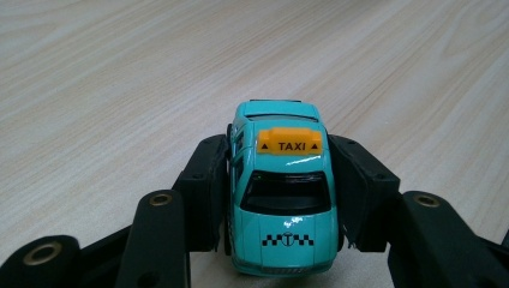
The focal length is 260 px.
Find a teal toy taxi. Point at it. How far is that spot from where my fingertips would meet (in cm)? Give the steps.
Where the fingertips would meet: at (278, 158), depth: about 11.2 cm
Teal toy taxi: at (282, 198), depth: about 8.0 cm
Ahead = object depth - fingertip depth = 8.0 - 11.2 = -3.2 cm
Right of the fingertips: about -0.2 cm
Down from the fingertips: about 1.0 cm
Distance = sqrt(ahead^2 + right^2 + down^2) = sqrt((-3.2)^2 + (-0.2)^2 + 1.0^2) = 3.4 cm
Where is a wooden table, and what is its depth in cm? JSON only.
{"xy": [121, 78], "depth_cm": 13.9}
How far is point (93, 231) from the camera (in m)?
0.100
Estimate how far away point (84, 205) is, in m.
0.105
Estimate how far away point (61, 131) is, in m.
0.121
